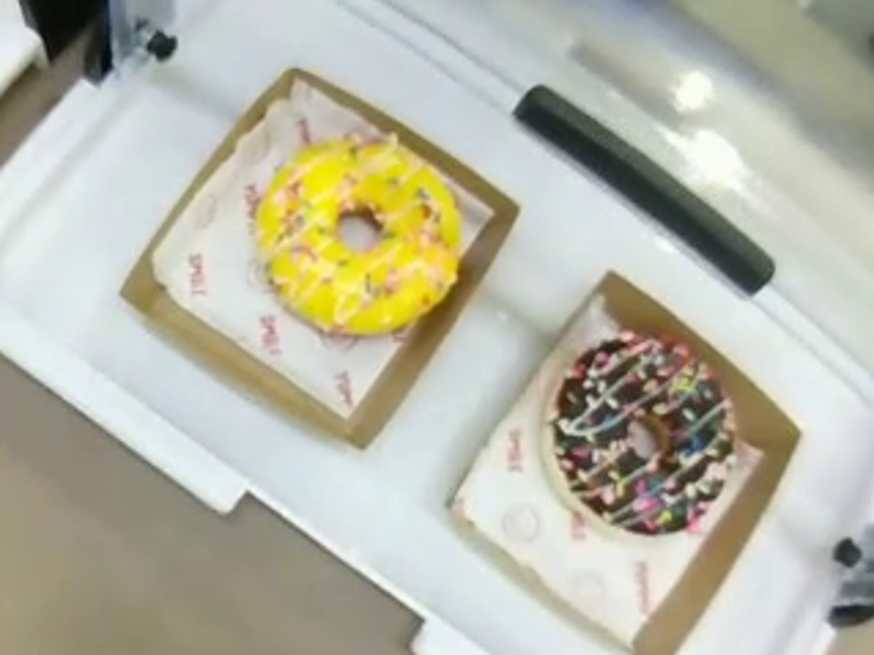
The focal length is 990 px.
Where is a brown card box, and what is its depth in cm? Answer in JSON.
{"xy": [146, 291], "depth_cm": 43.6}
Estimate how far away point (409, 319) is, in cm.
44.7
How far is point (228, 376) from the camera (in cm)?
44.4
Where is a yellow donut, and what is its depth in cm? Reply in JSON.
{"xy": [357, 291], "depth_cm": 43.2}
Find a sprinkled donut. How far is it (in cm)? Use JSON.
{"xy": [639, 420], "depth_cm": 44.5}
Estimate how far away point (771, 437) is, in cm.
45.6
